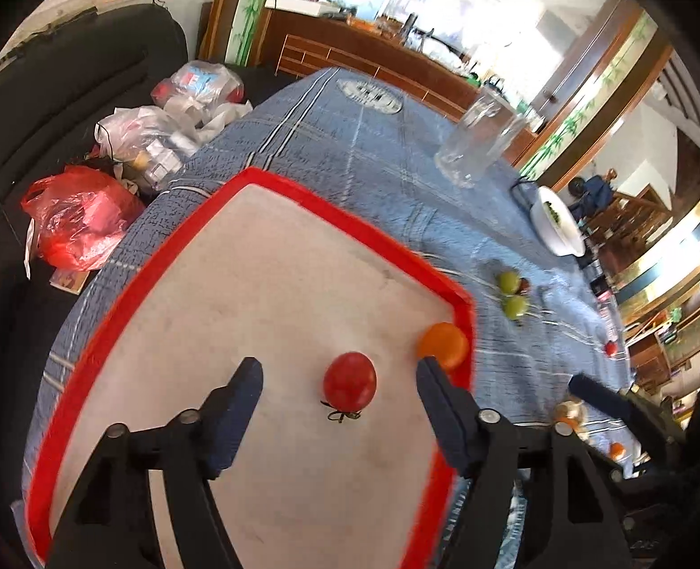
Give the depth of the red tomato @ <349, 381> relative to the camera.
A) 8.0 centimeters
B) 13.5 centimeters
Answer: B)
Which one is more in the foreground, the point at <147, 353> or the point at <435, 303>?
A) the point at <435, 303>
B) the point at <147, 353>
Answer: B)
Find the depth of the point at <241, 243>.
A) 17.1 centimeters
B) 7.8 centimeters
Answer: A)
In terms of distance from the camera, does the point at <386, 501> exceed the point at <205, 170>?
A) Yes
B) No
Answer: B)
